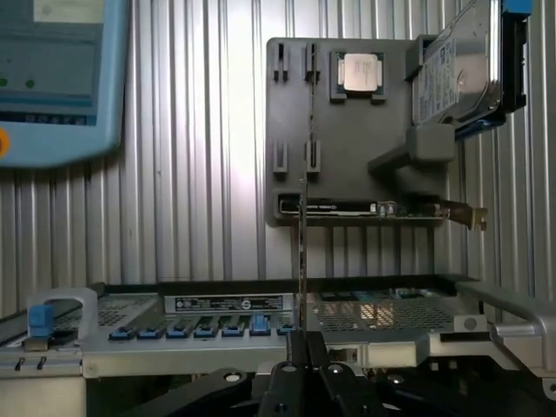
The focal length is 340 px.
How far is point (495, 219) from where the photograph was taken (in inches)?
15.96

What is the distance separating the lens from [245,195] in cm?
39.7

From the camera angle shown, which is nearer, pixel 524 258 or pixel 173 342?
pixel 173 342

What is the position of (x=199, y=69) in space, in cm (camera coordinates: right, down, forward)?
(-9.1, -16.8, 39.8)

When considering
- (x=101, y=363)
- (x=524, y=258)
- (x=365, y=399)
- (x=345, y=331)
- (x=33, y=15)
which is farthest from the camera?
(x=524, y=258)

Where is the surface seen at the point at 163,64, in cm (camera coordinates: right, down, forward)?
(-13.3, -17.3, 39.7)

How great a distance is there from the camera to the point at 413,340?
23.2 centimetres

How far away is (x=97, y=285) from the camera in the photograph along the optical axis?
0.378m

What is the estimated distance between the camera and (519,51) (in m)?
0.247

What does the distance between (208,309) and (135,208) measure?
0.470ft

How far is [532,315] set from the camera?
0.240 meters

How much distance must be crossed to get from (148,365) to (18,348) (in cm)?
9.4

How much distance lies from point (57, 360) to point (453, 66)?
0.386 m

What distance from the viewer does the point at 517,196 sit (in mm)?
407

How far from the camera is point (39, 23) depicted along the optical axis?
36.4 centimetres

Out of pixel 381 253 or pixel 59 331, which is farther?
pixel 381 253

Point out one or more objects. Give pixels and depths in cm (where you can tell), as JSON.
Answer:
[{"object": "ram", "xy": [301, 261]}, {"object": "holder", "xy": [347, 164], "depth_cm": 39.2}]

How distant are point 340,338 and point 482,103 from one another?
207mm
